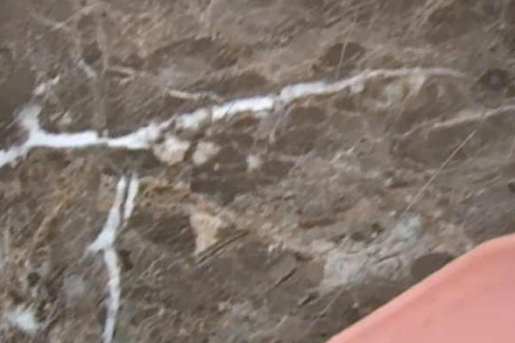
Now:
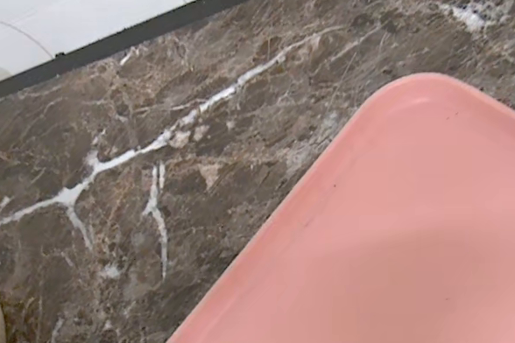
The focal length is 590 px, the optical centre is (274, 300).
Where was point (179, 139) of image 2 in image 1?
[170, 149]
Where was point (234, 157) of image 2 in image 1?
[247, 219]
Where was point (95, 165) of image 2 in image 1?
[33, 132]
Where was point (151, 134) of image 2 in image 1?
[129, 120]
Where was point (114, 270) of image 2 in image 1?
[29, 319]
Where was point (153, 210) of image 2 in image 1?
[107, 249]
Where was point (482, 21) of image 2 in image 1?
out of view
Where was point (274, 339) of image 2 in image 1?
out of view
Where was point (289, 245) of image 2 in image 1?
out of view
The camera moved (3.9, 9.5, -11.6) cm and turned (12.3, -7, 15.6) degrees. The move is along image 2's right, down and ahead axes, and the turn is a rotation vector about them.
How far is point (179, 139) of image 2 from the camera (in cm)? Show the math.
Same point in image 1: (170, 149)
Lens distortion: small, but non-square pixels can throw off triangulation
Depth by eye ≈ 35.5 cm
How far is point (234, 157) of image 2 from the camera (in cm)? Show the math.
Same point in image 1: (247, 219)
Lens distortion: small, but non-square pixels can throw off triangulation
Depth by eye ≈ 33.4 cm
